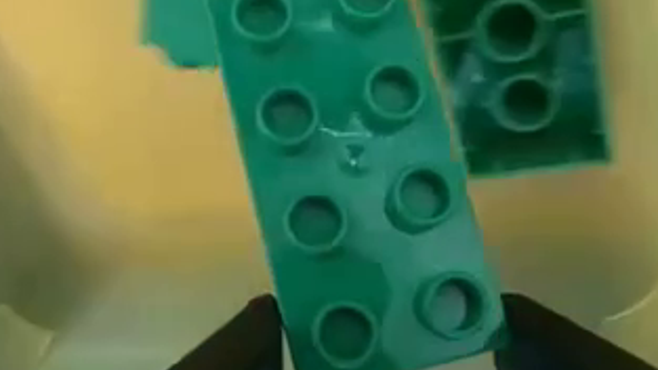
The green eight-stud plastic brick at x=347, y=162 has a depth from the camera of 10.3 centimetres.
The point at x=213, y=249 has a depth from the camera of 21.5 centimetres.
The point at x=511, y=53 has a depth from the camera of 13.5 centimetres.
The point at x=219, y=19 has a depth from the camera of 10.6 centimetres.
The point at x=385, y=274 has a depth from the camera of 10.0 centimetres.
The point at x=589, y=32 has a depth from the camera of 13.2 centimetres.
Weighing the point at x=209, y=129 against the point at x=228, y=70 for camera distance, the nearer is the point at x=228, y=70.
